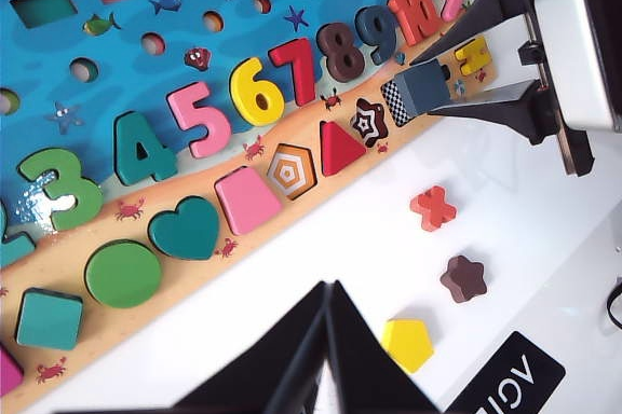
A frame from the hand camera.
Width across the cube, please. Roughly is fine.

The real-world width of the cube is close to 35 millimeters.

